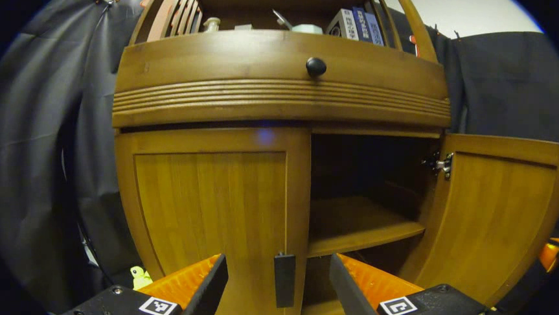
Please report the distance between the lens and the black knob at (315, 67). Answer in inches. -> 8.4 in
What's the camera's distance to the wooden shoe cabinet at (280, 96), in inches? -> 8.8 in
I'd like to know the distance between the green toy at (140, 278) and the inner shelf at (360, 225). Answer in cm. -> 53.1 cm
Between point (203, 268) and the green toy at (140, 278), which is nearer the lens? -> point (203, 268)
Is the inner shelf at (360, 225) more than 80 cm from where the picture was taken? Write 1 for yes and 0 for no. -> 0
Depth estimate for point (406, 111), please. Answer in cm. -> 24.3 cm
